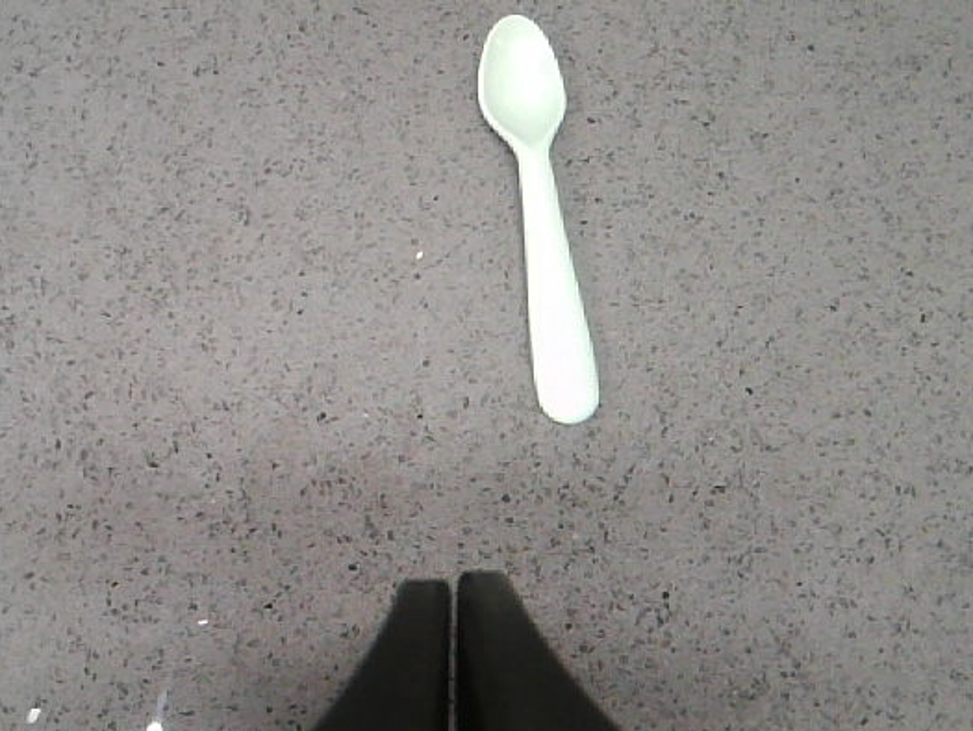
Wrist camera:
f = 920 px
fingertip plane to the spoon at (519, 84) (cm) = 26.0
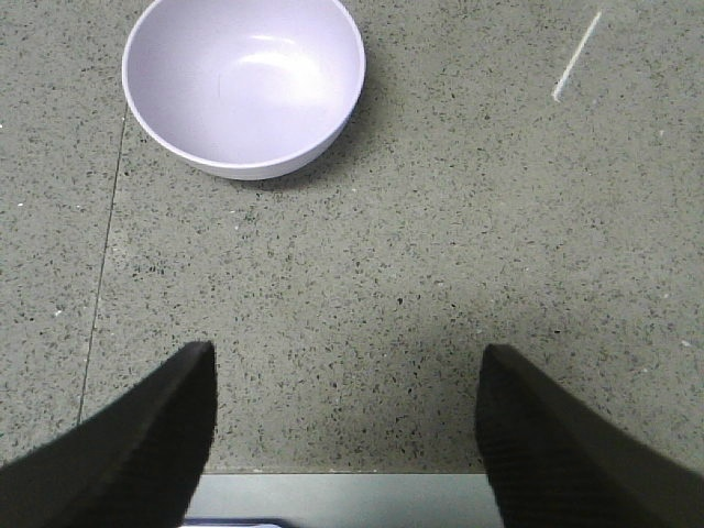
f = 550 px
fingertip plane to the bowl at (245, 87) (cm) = 26.3
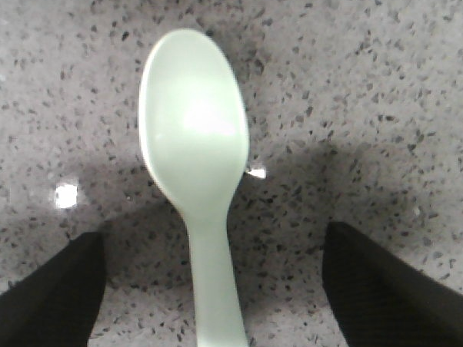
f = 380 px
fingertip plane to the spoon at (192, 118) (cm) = 0.6
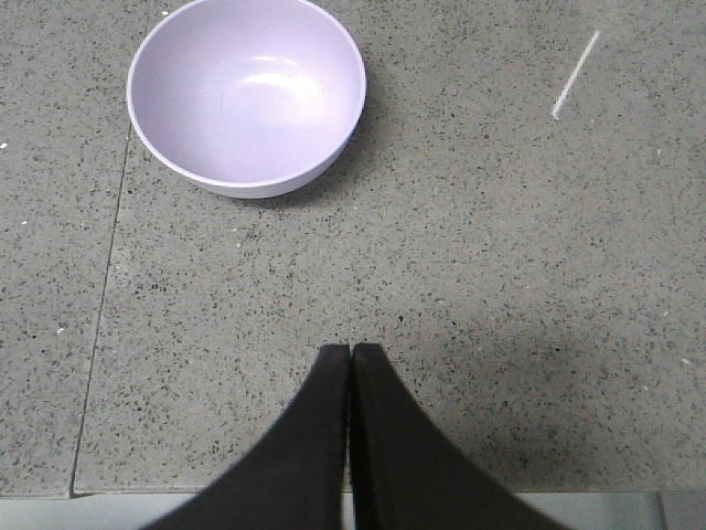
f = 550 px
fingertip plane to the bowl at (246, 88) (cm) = 27.0
